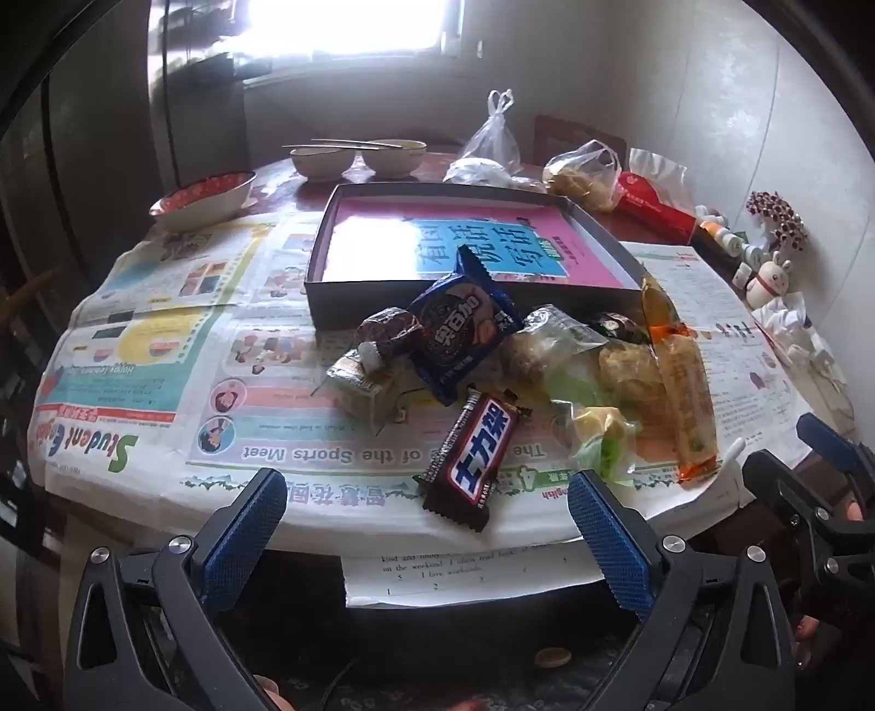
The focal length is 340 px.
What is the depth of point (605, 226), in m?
0.454
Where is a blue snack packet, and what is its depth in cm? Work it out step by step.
Position in the image: (463, 312)
Opposite edges: (415, 369), (495, 282)
Span in the image = √((495 − 415)² + (369 − 282)²) = 118 px
Actual span ≈ 7.2 cm
Depth = focal length × actual span ÷ span in the image = 340 × 7.2 ÷ 118 = 20.7 cm
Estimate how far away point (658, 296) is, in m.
0.198
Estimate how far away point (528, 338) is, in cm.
19.6
